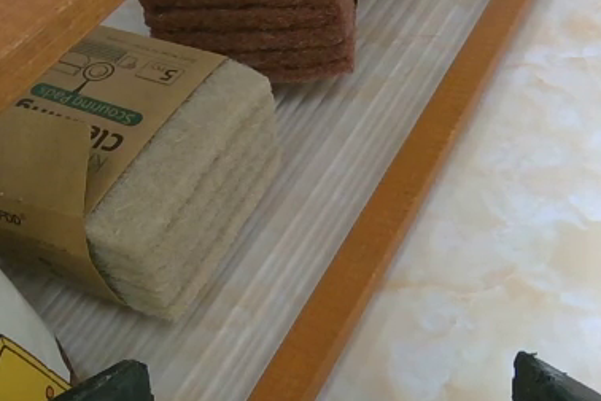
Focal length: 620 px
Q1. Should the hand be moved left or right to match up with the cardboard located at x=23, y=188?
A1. left

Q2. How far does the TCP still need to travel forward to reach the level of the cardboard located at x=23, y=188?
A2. approximately 8.1 cm

